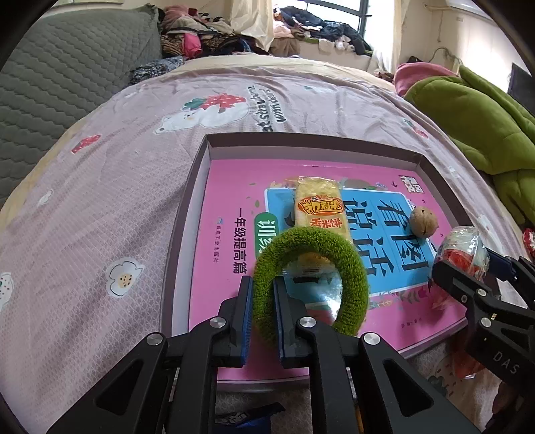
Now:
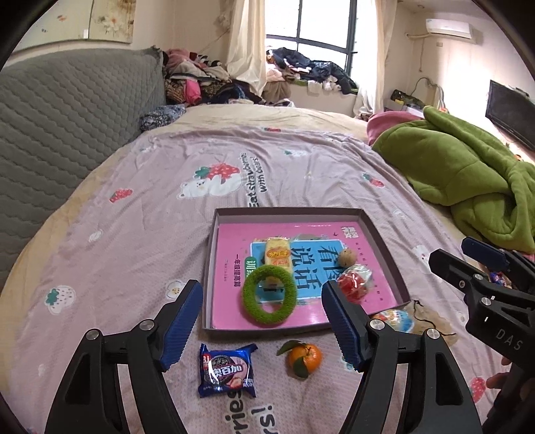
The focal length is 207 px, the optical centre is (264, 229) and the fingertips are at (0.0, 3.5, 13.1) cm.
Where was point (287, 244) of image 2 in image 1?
[335, 190]
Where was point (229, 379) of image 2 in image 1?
out of view
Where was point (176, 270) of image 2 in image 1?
[127, 241]
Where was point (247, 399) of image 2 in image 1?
out of view
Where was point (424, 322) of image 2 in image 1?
out of view
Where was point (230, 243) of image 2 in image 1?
[229, 189]
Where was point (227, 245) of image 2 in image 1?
[222, 192]
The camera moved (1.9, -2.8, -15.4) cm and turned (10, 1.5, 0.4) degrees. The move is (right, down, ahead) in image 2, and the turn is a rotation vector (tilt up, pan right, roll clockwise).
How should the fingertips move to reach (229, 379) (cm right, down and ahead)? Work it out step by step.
Match in image 1: out of view, so can't triangulate
Depth ~ 17.8 cm
Right of the camera ~ -3.8 cm
Down from the camera ~ 16.2 cm
Offset = (right, down, depth) - fingertips = (-3.8, 16.2, 17.8) - (0.0, 3.5, 13.1) = (-3.8, 12.7, 4.7) cm
Between the fingers? no
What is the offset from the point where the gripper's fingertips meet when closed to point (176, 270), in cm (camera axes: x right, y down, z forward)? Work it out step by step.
Match in image 1: (127, 241)
Lens distortion: too large to triangulate
Depth ~ 29.5 cm
Right of the camera ~ -13.5 cm
Down from the camera ~ 6.5 cm
Offset = (right, down, depth) - fingertips = (-13.5, 6.5, 29.5) - (0.0, 3.5, 13.1) = (-13.5, 3.0, 16.4) cm
Between the fingers? no
